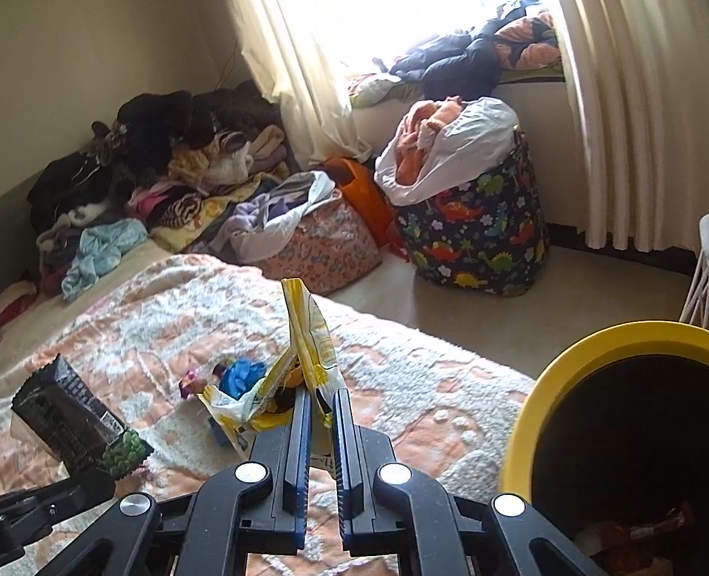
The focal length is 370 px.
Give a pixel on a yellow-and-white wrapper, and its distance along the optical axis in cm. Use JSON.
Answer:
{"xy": [306, 360], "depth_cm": 13.1}

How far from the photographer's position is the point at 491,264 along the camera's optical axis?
108.0 cm

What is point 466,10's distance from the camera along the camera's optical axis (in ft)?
4.170

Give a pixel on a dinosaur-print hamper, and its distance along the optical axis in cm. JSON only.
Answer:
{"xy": [475, 233], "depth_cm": 103.7}

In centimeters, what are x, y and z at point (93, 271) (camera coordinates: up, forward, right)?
(7.1, 105.6, -89.8)

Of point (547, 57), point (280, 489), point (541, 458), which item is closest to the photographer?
point (280, 489)

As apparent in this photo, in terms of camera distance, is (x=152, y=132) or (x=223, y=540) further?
(x=152, y=132)

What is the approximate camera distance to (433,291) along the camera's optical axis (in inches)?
50.75

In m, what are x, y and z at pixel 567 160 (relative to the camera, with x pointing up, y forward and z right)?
(0.428, 1.039, 0.714)

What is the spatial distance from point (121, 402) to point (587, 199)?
1.264 meters

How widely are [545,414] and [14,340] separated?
1.511 m

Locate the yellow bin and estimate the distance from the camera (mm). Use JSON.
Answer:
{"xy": [554, 372], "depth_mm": 224}

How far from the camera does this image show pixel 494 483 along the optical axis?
0.219m

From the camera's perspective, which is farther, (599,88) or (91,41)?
(91,41)

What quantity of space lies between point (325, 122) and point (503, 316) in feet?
3.682

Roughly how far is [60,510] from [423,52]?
1.634 m

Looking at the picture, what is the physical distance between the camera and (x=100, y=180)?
1375 millimetres

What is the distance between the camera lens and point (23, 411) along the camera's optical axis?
0.123m

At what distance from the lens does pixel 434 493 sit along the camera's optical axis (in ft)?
0.224

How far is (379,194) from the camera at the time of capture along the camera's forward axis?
163.9cm
